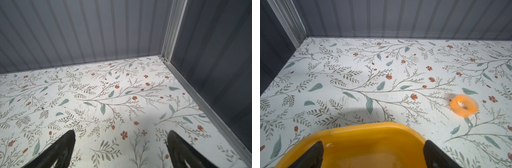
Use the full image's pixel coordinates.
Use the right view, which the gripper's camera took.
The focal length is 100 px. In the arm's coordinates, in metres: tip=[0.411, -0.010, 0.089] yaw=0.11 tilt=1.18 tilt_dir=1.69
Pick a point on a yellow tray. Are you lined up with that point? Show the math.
Yellow tray: pixel (369, 129)
Spot straight below the gripper: (372, 160)
Error right in the image: about -0.004 m
Error up in the image: about 0.021 m
Image right, in the arm's axes = (cos(yaw), sin(yaw)) = (cos(0.11), sin(0.11)) = (0.994, 0.110)
Image up, in the arm's axes = (-sin(yaw), cos(yaw)) = (-0.110, 0.994)
Move = error right * image right + error up * image up = -0.004 * (0.994, 0.110) + 0.021 * (-0.110, 0.994) = (-0.006, 0.020) m
Target = tip + move = (0.411, -0.010) + (-0.006, 0.020) = (0.405, 0.010) m
Distance to move = sqrt((-0.006)^2 + 0.020^2) = 0.021 m
Lined up (within 0.02 m)? 0.021 >= 0.02, so no
